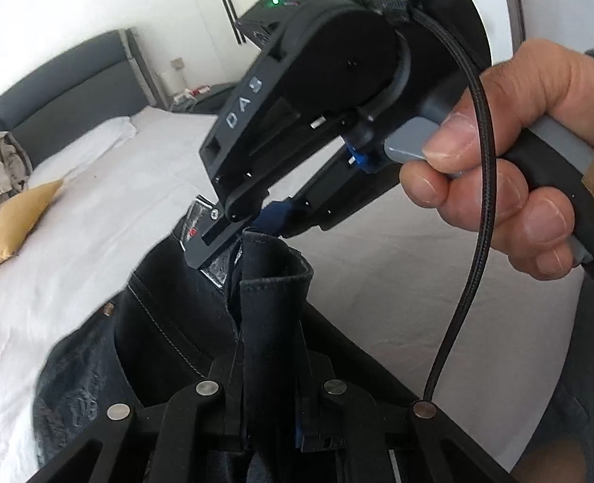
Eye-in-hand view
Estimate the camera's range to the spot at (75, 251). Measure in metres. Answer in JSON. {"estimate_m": 0.450}
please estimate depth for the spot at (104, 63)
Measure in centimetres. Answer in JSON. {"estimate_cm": 131.8}
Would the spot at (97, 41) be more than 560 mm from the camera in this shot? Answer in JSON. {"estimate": true}
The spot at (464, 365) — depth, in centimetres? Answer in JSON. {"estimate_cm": 18.0}
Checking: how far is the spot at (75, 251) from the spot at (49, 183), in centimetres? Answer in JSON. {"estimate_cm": 65.8}
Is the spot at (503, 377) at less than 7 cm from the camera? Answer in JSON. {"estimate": false}
